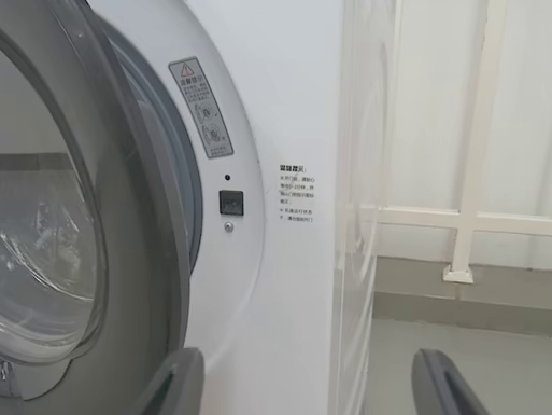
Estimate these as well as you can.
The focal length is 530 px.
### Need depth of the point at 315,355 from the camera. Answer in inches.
18.4 in

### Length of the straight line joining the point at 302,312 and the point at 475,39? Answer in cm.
95.1 cm

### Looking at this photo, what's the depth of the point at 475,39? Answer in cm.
118.9 cm

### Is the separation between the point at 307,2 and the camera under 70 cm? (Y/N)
Y

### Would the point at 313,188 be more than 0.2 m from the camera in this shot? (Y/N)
Y

